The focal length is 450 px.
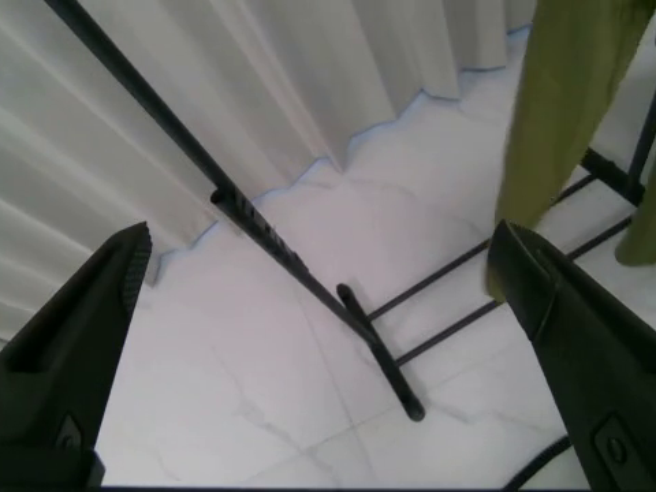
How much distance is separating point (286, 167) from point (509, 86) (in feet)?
2.380

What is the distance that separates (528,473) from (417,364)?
0.307 meters

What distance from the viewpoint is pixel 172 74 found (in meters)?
1.088

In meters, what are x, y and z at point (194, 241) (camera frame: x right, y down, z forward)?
(-0.481, -0.017, 1.552)

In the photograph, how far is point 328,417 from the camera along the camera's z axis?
3.655ft

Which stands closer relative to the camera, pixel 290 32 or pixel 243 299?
pixel 290 32

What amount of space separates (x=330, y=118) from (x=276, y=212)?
355mm

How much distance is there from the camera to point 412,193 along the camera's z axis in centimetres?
134.7

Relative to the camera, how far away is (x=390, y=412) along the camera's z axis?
107.4cm

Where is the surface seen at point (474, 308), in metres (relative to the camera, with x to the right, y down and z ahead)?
(0.354, 0.152, 1.124)

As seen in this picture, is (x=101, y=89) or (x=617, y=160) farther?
(x=617, y=160)

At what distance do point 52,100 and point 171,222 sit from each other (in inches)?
21.74

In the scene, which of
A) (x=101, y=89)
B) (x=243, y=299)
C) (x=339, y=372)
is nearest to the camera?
(x=101, y=89)

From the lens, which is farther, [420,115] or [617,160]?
[420,115]

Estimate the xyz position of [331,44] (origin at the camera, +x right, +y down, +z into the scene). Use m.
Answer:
(0.006, -0.553, 1.222)

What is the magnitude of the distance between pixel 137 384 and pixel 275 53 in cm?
107.3

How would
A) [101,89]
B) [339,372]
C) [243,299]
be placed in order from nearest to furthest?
[101,89]
[339,372]
[243,299]

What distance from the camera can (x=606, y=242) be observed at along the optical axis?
1.098 meters

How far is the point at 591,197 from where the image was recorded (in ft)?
3.806

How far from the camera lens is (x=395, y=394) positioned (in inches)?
41.58

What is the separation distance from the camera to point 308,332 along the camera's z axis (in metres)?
1.243

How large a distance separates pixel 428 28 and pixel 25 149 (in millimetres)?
1117

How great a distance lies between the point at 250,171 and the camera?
1445mm
